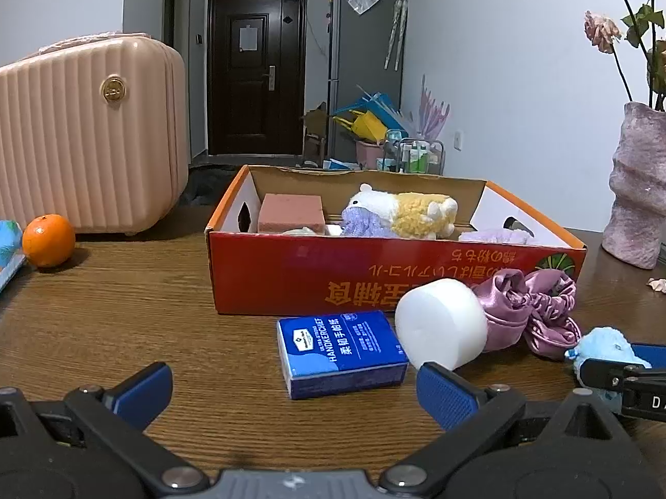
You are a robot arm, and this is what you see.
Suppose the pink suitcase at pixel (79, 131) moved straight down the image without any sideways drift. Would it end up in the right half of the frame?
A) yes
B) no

B

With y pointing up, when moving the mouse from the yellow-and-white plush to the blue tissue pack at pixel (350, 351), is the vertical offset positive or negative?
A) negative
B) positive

A

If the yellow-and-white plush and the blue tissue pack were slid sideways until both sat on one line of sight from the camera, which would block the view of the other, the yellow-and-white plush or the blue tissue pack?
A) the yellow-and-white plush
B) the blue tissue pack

B

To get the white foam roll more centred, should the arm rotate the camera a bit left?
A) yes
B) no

B

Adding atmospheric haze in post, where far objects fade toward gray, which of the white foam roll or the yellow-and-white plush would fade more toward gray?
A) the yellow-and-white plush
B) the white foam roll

A

